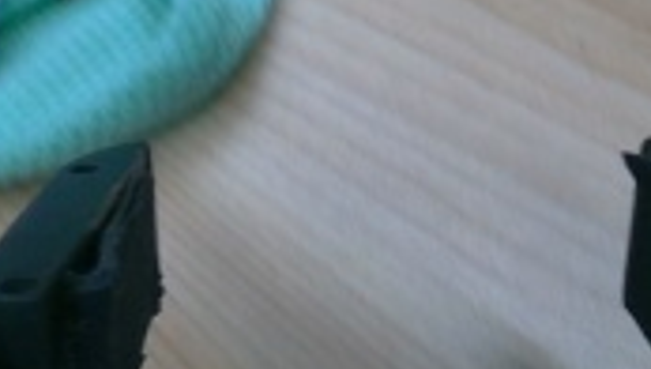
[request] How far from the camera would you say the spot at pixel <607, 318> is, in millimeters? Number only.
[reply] 129
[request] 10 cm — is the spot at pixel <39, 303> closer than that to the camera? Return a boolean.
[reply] true
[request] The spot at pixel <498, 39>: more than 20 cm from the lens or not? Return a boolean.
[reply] false
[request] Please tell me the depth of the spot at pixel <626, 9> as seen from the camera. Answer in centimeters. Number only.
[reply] 15.5
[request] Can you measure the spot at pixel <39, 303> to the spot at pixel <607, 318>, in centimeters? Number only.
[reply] 9.2
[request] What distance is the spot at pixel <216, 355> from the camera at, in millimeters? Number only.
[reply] 127
